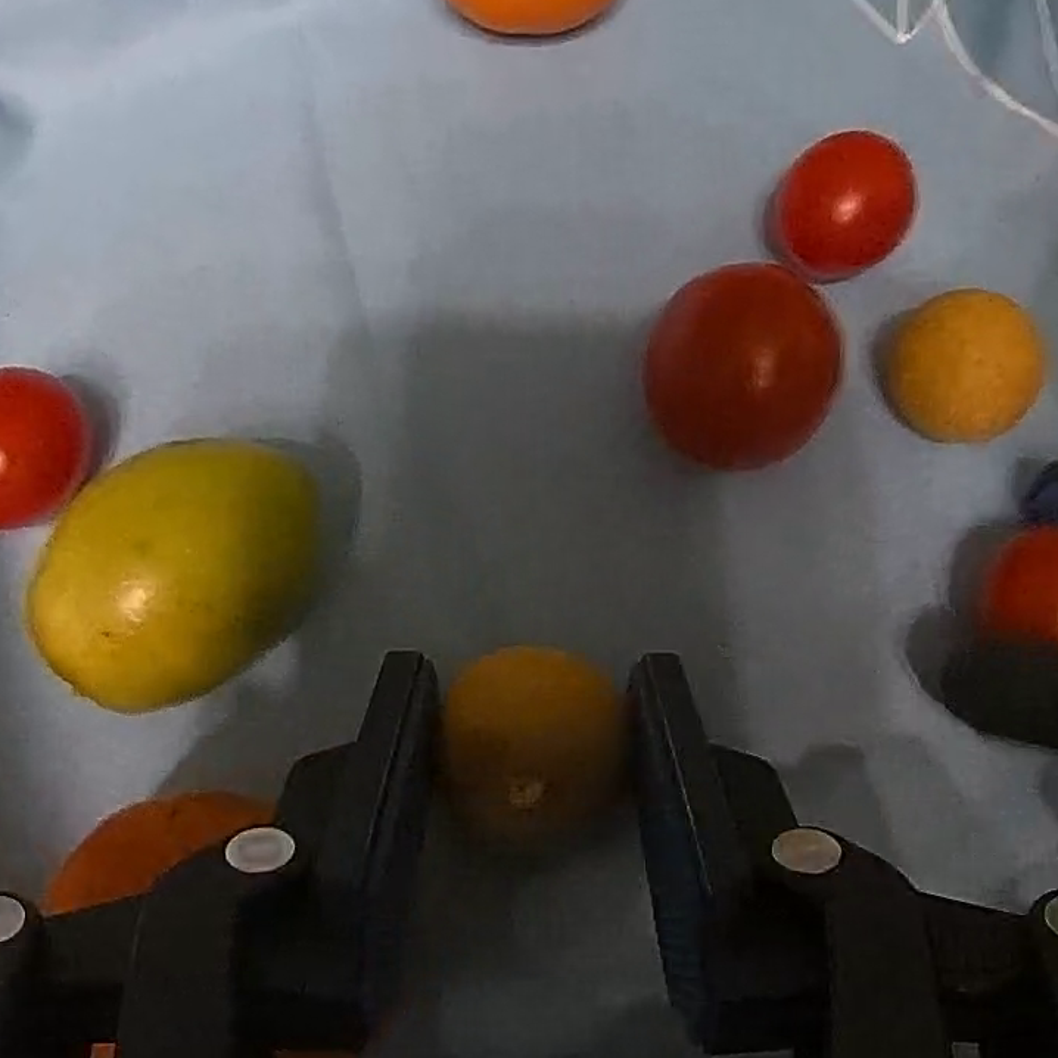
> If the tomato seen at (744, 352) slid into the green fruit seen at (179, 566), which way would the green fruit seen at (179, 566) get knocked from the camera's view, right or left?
left
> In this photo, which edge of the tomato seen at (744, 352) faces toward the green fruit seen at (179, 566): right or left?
left
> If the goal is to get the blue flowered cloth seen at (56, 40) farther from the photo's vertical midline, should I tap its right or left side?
right
